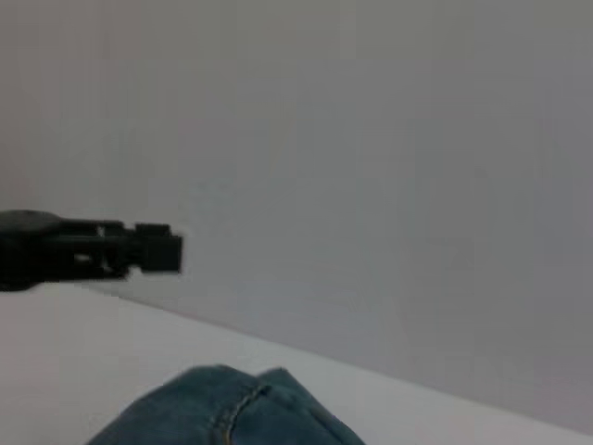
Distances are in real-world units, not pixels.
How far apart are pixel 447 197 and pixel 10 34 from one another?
25.92 inches

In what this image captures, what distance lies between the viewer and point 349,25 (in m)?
0.465

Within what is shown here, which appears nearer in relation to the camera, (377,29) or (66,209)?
(377,29)

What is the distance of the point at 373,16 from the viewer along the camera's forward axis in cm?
45.0

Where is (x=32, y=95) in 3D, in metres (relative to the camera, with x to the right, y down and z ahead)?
(-0.376, -0.178, 0.790)

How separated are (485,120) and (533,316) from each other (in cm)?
15.2

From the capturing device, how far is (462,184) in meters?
0.438

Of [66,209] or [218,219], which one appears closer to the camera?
[218,219]

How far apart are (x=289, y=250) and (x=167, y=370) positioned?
0.161 m

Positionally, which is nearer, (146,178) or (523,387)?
(523,387)

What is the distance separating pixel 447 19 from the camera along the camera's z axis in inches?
16.40

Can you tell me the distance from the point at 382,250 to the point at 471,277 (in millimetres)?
81

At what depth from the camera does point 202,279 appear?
2.147 feet

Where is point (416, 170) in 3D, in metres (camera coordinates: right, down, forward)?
(0.093, -0.044, 0.458)

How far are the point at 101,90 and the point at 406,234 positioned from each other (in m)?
0.434

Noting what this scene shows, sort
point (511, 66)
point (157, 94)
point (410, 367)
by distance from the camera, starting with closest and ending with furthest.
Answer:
point (511, 66) < point (410, 367) < point (157, 94)

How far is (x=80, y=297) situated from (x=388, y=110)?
0.500m

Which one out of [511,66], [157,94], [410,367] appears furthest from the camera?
[157,94]

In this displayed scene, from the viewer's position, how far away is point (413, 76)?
44.2 cm

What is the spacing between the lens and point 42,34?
73.4cm

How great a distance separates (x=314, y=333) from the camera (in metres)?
0.565

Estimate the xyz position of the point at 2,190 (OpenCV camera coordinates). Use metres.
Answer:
(-0.480, -0.053, 0.905)

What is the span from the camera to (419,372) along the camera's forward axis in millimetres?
495
